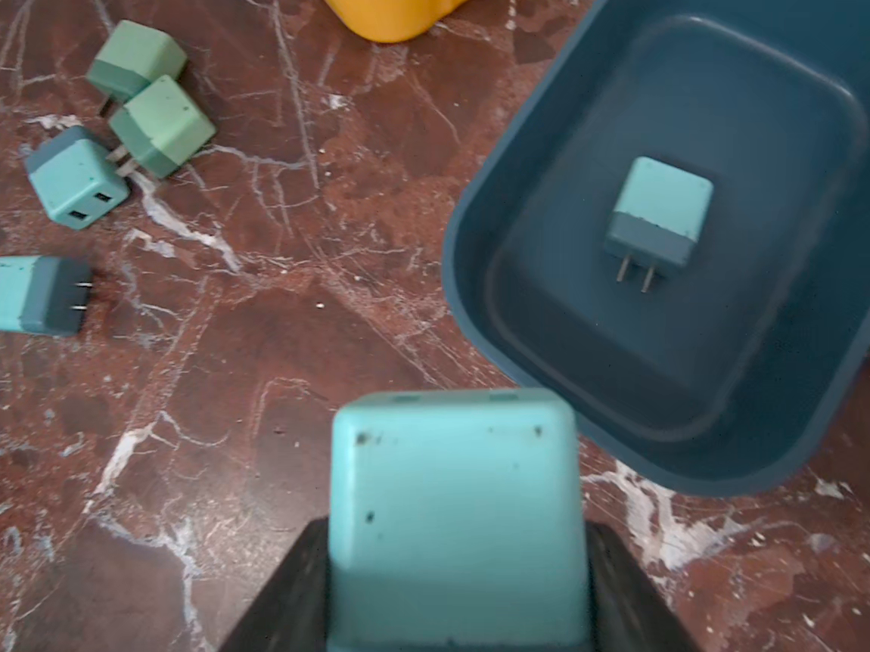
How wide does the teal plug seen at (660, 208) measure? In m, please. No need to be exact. 0.04
